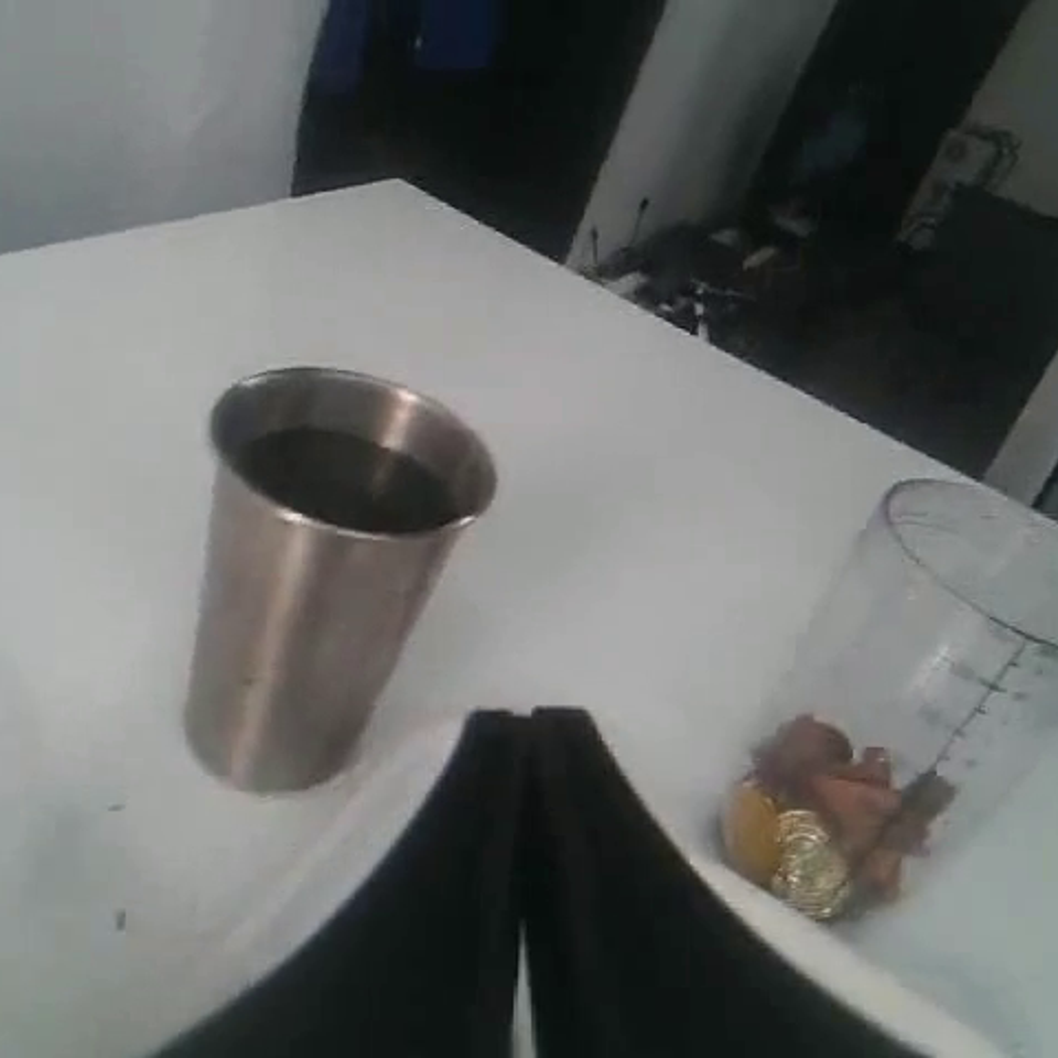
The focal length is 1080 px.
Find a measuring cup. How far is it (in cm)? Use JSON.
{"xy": [970, 622], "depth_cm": 32.1}
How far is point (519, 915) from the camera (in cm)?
9.6
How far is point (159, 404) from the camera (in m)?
0.545
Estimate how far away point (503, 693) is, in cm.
44.0
